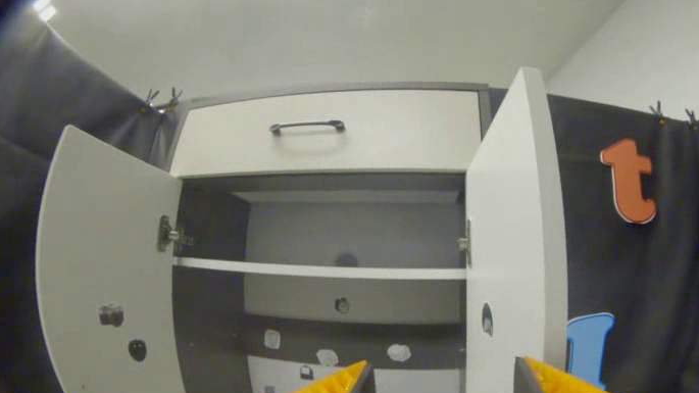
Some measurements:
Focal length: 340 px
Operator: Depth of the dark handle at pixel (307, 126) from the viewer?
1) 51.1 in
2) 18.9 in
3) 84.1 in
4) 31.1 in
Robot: 2) 18.9 in
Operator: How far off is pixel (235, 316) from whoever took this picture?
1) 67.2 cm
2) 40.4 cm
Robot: 1) 67.2 cm
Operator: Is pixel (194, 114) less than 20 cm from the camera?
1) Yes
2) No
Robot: 2) No
